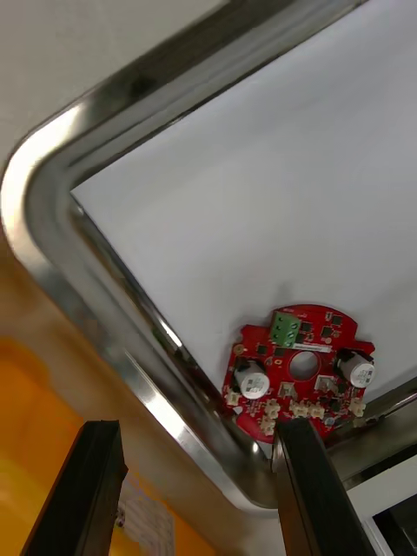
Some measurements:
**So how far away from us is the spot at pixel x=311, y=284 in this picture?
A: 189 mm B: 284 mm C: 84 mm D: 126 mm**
A

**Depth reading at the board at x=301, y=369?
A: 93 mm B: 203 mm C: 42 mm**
B

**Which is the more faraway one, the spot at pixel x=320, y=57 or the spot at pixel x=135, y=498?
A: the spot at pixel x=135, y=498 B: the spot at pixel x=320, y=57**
A

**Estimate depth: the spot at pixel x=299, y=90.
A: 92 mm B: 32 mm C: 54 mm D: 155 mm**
D

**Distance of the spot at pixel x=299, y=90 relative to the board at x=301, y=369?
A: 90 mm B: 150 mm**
B

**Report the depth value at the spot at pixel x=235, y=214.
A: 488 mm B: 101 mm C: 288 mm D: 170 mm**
D

